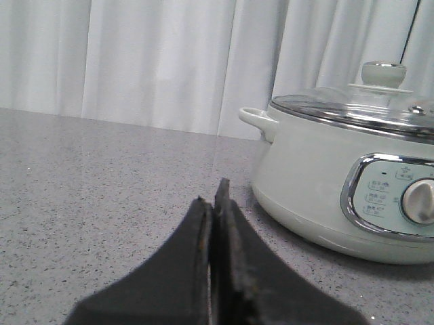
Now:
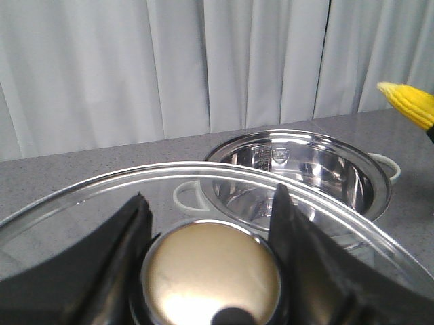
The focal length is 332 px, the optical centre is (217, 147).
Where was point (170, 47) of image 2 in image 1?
[247, 42]
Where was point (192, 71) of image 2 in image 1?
[261, 72]
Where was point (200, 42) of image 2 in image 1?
[275, 46]
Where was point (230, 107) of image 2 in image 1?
hidden
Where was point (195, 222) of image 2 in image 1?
moved
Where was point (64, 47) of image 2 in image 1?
[153, 21]
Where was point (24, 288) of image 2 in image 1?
on the gripper
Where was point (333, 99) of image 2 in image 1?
hidden
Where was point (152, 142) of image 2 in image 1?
[204, 135]
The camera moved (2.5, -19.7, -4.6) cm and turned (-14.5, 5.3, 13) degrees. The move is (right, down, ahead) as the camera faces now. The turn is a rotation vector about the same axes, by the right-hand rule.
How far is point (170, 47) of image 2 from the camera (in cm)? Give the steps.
In image 1: (247, 42)
Lens distortion: small
Without the rotation = (247, 42) rotated by (14.5, -5.3, -13) degrees = (180, -61)
Parallax in y = -61 − 47 = -108 px
Pixels from centre = -61 − 147 = -208 px
Depth = (focal length × move down − pixels from centre × move ahead) ÷ parallax = (332 × (-19.7) − (-208) × (-4.6)) ÷ (-108) = (-6540.4 − 956.8) ÷ (-108) = -7497.2 ÷ (-108) = 69.4 cm
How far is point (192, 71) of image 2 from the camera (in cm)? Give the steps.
In image 1: (261, 72)
Lens distortion: small
Without the rotation = (261, 72) rotated by (14.5, -5.3, -13) degrees = (203, -28)
Parallax in y = -28 − 71 = -99 px
Pixels from centre = -28 − 147 = -175 px
Depth = (focal length × move down − pixels from centre × move ahead) ÷ parallax = (332 × (-19.7) − (-175) × (-4.6)) ÷ (-99) = (-6540.4 − 805) ÷ (-99) = -7345.4 ÷ (-99) = 74.2 cm
